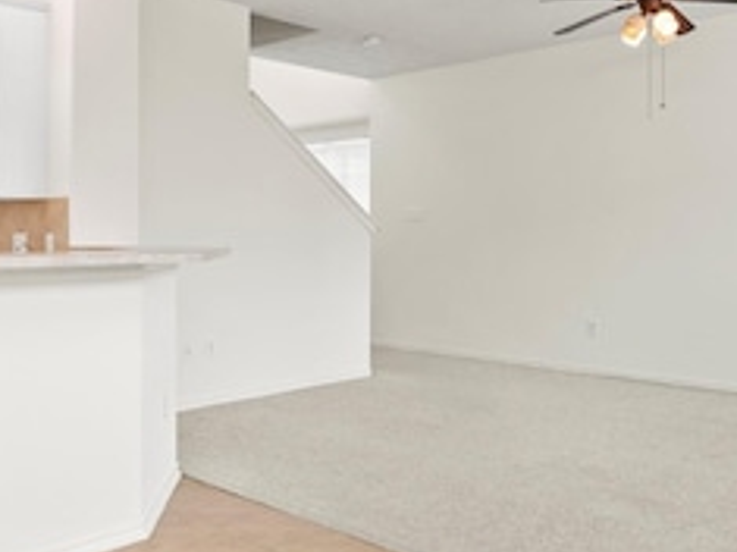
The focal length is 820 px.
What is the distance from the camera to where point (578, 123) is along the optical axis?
699 centimetres

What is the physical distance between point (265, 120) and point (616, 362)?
11.4ft

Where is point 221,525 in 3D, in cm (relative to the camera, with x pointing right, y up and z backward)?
(-60, -99, -330)

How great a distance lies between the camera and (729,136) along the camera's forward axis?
6161mm

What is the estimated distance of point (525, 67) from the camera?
729 centimetres

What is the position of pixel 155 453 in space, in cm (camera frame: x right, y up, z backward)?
(-89, -72, -339)

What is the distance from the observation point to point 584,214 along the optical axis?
701 cm

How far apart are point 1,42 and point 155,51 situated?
41.1 inches

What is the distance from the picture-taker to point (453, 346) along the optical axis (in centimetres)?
805

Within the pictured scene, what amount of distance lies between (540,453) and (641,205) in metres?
2.97

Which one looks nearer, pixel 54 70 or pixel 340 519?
pixel 340 519

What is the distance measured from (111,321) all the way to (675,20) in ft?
11.1

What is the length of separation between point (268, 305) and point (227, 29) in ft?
6.52

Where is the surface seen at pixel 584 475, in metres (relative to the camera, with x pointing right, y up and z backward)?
(1.04, -0.95, -4.06)

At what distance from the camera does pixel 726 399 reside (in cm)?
590

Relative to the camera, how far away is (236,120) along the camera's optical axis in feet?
18.9

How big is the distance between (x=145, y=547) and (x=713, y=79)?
5268 millimetres

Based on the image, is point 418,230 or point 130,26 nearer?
point 130,26

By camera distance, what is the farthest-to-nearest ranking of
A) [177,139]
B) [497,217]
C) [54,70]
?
1. [497,217]
2. [177,139]
3. [54,70]

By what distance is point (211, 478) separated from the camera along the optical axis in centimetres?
391

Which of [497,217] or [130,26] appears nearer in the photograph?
[130,26]

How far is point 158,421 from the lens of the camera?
3449 millimetres

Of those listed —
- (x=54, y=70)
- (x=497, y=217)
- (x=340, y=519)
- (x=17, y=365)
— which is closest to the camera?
(x=17, y=365)
